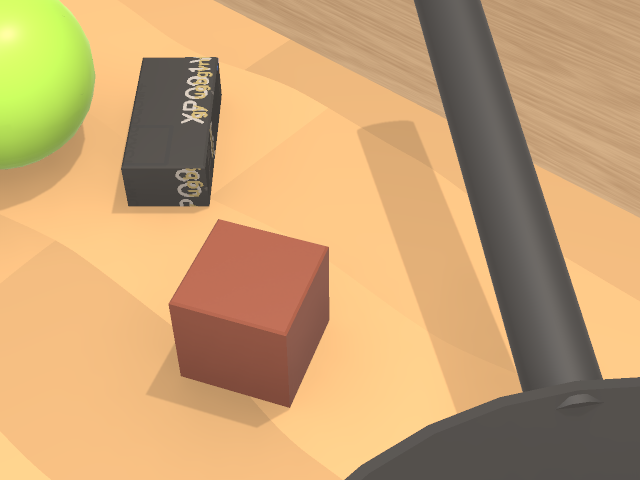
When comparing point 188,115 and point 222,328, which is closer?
point 222,328

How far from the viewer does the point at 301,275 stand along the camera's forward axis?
325 mm

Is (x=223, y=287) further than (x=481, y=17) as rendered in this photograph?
No

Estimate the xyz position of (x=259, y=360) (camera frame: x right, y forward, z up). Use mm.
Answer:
(-18, 323, -36)

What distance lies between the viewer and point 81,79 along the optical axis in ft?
1.275

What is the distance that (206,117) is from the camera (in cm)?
40.0

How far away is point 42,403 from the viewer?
0.338m

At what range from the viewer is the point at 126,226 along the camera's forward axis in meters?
0.391

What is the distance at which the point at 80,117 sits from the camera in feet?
1.303

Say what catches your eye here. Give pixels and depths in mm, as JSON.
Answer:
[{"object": "box", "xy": [173, 132], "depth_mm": 395}]

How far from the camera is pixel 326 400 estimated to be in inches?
13.31

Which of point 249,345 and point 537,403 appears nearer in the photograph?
point 537,403

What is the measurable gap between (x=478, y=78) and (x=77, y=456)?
169 millimetres

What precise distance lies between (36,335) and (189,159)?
81 millimetres

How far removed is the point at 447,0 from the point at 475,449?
156 mm

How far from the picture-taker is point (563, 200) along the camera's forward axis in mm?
398

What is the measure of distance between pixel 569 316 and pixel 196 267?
11.0 centimetres

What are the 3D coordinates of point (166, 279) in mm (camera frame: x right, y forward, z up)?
(-52, 373, -14)
